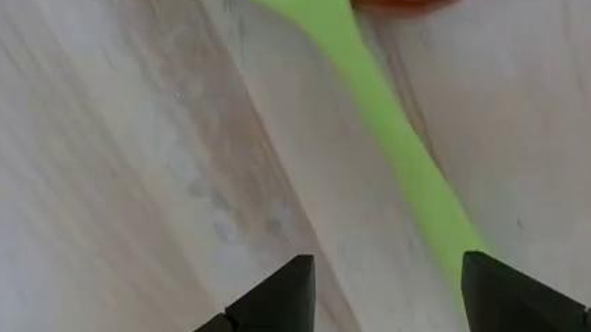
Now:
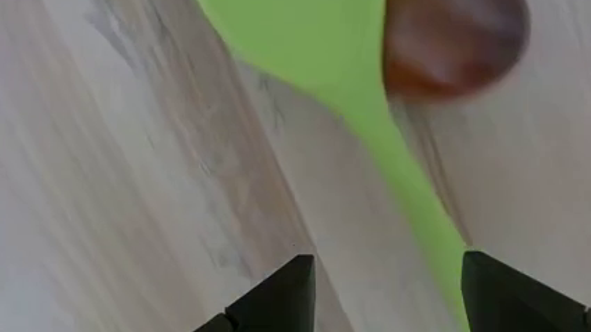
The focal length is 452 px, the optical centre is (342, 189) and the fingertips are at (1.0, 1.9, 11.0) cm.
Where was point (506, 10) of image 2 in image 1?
out of view
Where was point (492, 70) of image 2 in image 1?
out of view
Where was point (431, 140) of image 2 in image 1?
[398, 57]
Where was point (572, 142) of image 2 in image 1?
[539, 58]
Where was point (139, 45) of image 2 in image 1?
out of view
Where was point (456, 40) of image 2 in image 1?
out of view
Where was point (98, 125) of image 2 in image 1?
[58, 56]
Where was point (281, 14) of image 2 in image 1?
out of view
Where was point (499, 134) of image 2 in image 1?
[467, 49]
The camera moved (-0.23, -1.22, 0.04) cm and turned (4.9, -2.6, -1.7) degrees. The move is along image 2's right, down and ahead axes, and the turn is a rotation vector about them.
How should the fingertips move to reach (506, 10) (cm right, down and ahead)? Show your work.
Same point in image 1: out of view, so can't triangulate
Depth by eye ~ 11.7 cm
Right of the camera = (x - centre x) * depth / focal length = (506 - 342) * 11.7 / 452 = 4.2 cm
Down from the camera = (y - centre y) * depth / focal length = (10 - 189) * 11.7 / 452 = -4.6 cm
From the fingertips = (right, down, depth) - fingertips = (4.2, -4.6, 11.7) - (1.0, 1.9, 11.0) = (3.2, -6.5, 0.7) cm
Would closing now pinch that exact spot? no
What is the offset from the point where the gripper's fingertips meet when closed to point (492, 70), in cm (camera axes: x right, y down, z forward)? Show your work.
Same point in image 1: out of view, so can't triangulate
Depth by eye ~ 12.1 cm
Right of the camera = (x - centre x) * depth / focal length = (492 - 342) * 12.1 / 452 = 4.0 cm
Down from the camera = (y - centre y) * depth / focal length = (70 - 189) * 12.1 / 452 = -3.2 cm
From the fingertips = (right, down, depth) - fingertips = (4.0, -3.2, 12.1) - (1.0, 1.9, 11.0) = (3.0, -5.1, 1.1) cm
Would closing now pinch that exact spot? no
